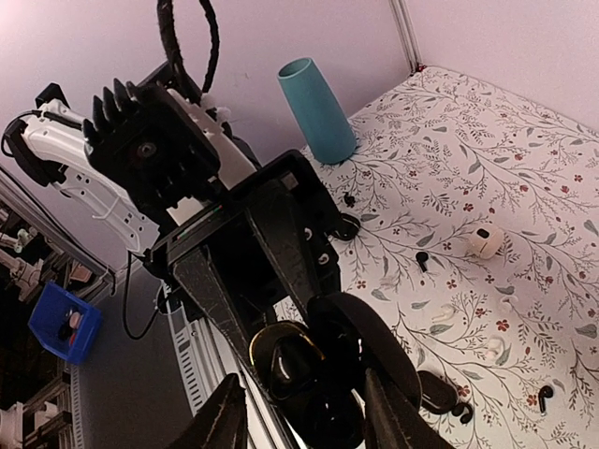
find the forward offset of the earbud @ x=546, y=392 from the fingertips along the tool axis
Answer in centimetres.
Around 8.4 cm.

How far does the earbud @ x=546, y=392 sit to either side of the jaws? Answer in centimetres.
Right 28.1 cm.

